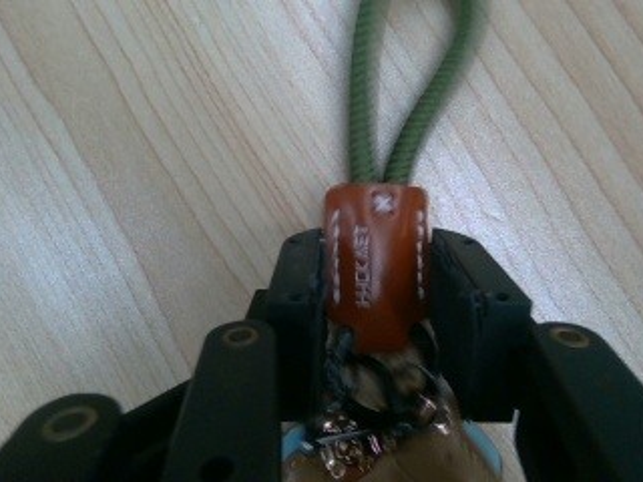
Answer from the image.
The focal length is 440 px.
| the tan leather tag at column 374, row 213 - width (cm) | 2 |
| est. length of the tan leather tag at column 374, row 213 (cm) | 3 |
